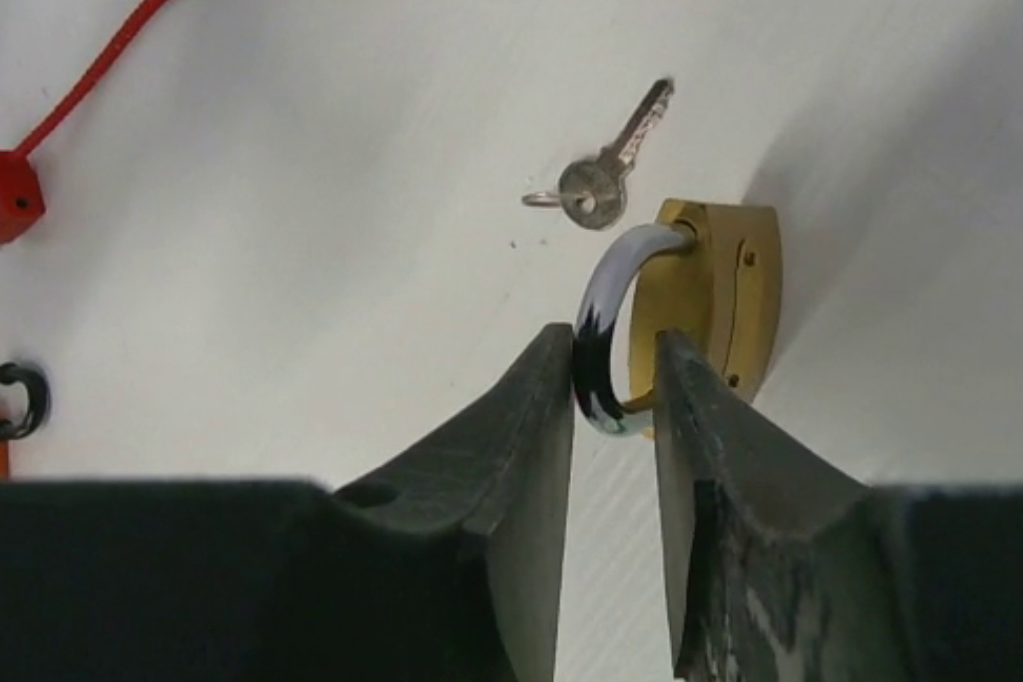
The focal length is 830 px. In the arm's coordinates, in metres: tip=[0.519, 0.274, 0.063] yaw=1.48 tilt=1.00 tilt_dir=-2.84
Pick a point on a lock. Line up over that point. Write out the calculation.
Lock: pixel (706, 262)
Where the gripper would land: (732, 324)
Offset right in the picture ≈ 0.012 m (measured in the arm's xy plane; from this camera angle, the point appears left of the landing spot)
Offset up in the picture ≈ 0.015 m
Picture right, in the arm's axes = (cos(yaw), sin(yaw)) = (cos(1.48), sin(1.48)) = (0.091, 0.996)
Picture up, in the arm's axes = (-sin(yaw), cos(yaw)) = (-0.996, 0.091)
Move = offset right * picture right + offset up * picture up = 0.012 * (0.091, 0.996) + 0.015 * (-0.996, 0.091) = (-0.014, 0.013) m
Goal = tip + move = (0.519, 0.274) + (-0.014, 0.013) = (0.505, 0.287) m
Length of the move = sqrt((-0.014)^2 + 0.013^2) = 0.019 m
Already lined up (within 0.02 m)? 0.019 < 0.02, so yes
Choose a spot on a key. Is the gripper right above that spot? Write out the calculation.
Key: pixel (590, 194)
Where the gripper would land: (732, 324)
Offset right in the picture ≈ -0.038 m
Offset up in the picture ≈ 0.033 m
Picture right, in the arm's axes = (cos(yaw), sin(yaw)) = (cos(1.48), sin(1.48)) = (0.091, 0.996)
Picture up, in the arm's axes = (-sin(yaw), cos(yaw)) = (-0.996, 0.091)
Move = offset right * picture right + offset up * picture up = -0.038 * (0.091, 0.996) + 0.033 * (-0.996, 0.091) = (-0.036, -0.035) m
Goal = tip + move = (0.519, 0.274) + (-0.036, -0.035) = (0.483, 0.239) m
Length of the move = sqrt((-0.036)^2 + (-0.035)^2) = 0.050 m
Lined up (within 0.02 m)? 0.050 >= 0.02, so no
